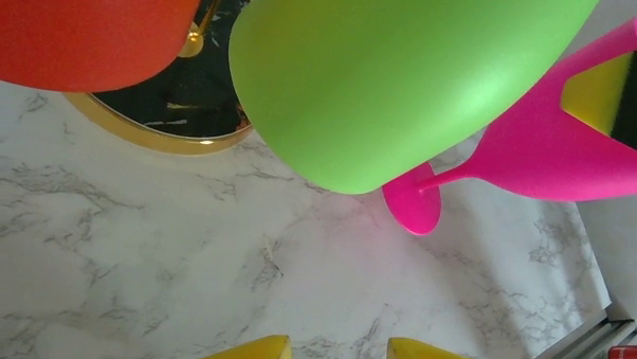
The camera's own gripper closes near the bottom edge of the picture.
Prompt: from the fingertips, is the marble at <149, 262> under 10 inches away
Reply YES or NO.
Response: YES

